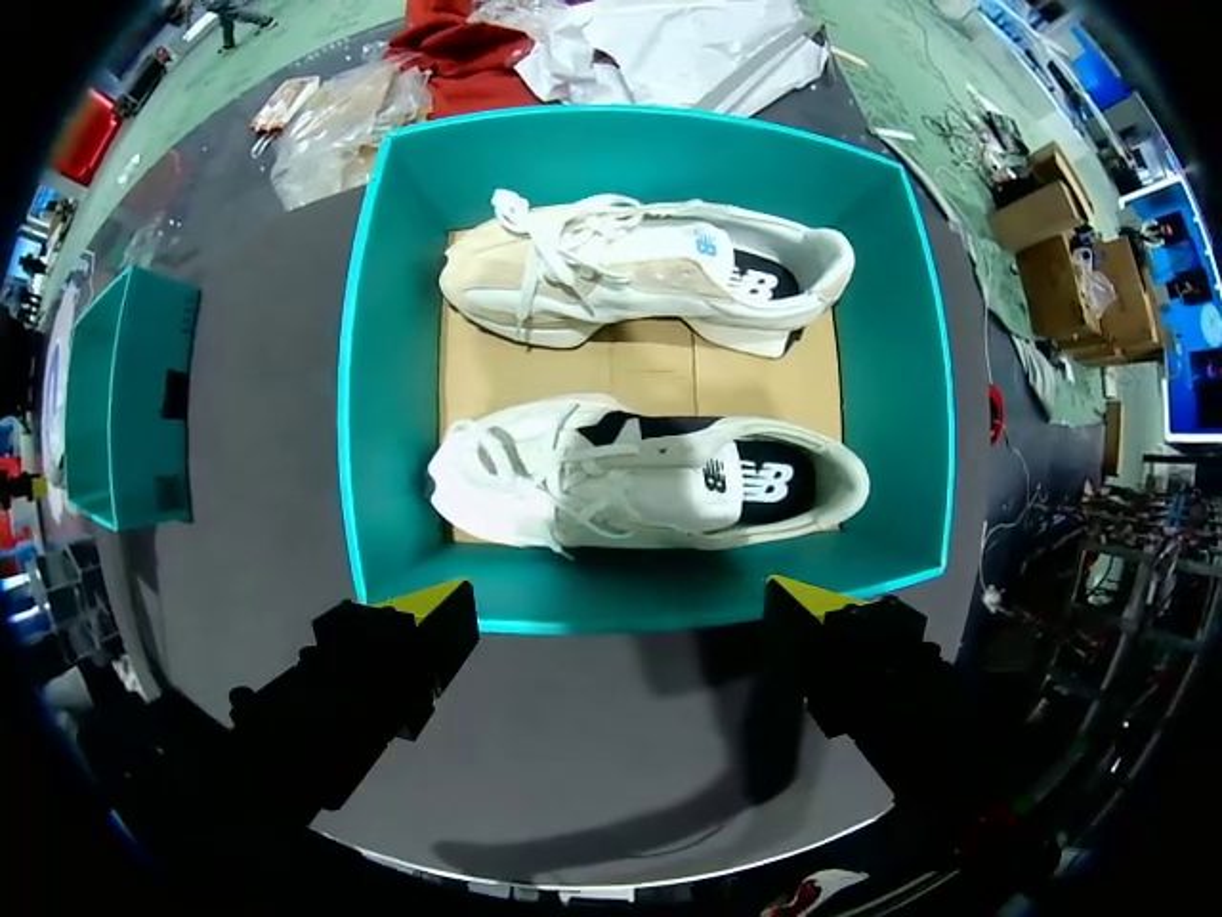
Operator: Is the 200 mm opening of the gripper wide enough for the shoes at column 650, row 480? Reply YES or NO.
Robot: YES
Operator: which direction does the shoebox at column 392, row 383 need to be dragged to reach the shoes at column 650, row 480, right or left?
Robot: right
